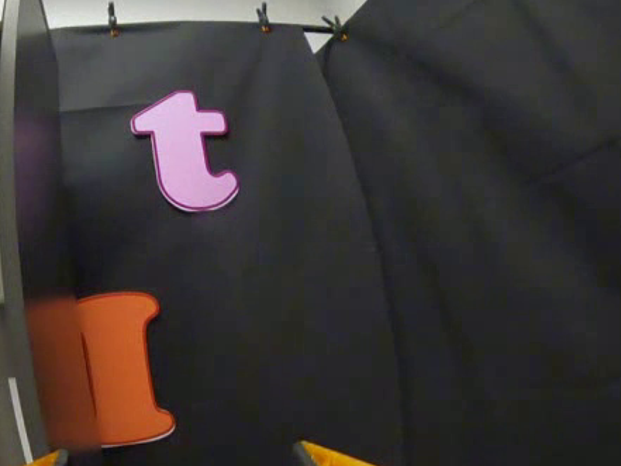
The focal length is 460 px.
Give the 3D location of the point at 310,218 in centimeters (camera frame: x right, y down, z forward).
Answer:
(0.1, -3.1, 89.4)

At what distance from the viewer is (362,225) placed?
0.929m

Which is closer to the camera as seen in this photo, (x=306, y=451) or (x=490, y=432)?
(x=306, y=451)

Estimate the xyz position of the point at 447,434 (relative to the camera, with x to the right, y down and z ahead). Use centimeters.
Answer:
(28.6, 41.3, 75.0)

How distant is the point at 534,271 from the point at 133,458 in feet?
2.480

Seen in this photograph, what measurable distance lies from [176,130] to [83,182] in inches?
8.62

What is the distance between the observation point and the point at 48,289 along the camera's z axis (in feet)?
1.258

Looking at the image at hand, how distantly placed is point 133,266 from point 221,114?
41.0 centimetres

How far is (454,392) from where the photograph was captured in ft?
2.496

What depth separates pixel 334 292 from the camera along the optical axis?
85.9 centimetres

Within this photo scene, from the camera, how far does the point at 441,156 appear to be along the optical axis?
2.751 feet

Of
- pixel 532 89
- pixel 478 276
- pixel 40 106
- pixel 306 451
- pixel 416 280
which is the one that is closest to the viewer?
pixel 306 451

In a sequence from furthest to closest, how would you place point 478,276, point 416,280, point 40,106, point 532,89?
1. point 416,280
2. point 478,276
3. point 532,89
4. point 40,106

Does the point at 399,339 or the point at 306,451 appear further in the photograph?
the point at 399,339

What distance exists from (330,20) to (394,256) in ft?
2.568

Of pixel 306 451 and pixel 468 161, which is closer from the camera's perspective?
pixel 306 451

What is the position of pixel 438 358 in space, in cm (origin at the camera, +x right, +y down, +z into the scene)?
(25.5, 25.8, 80.2)

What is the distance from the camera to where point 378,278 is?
902 mm

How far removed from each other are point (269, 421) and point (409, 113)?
73.3 centimetres

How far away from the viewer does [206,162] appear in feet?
2.793

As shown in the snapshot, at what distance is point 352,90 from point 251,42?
0.285 metres

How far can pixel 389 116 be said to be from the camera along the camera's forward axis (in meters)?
0.952

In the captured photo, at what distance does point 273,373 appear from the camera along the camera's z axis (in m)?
0.772
